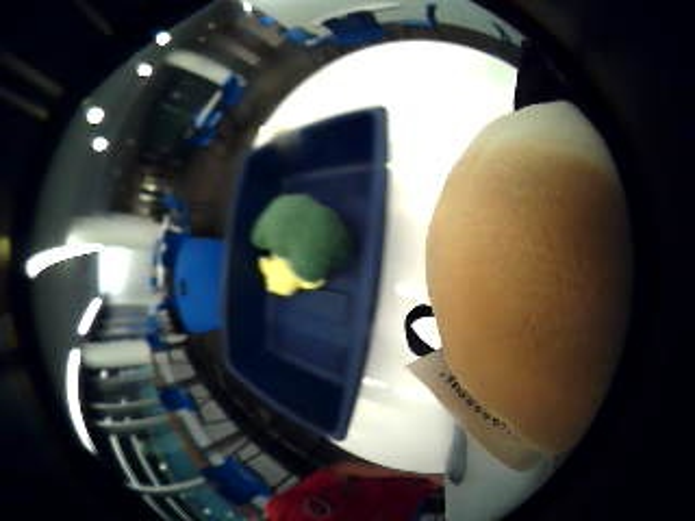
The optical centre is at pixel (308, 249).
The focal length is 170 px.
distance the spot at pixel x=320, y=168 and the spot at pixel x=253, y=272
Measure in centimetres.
Roughly 23.6 cm in a straight line.

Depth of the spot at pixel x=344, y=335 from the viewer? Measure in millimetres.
The depth is 243 mm.

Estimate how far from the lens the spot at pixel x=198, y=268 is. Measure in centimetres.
It's roughly 67.5 cm from the lens.

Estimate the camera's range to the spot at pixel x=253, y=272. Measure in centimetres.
That's 31.3 cm.

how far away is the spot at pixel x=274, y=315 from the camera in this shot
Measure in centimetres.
Around 32.4 cm.

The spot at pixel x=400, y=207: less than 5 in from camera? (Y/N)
N

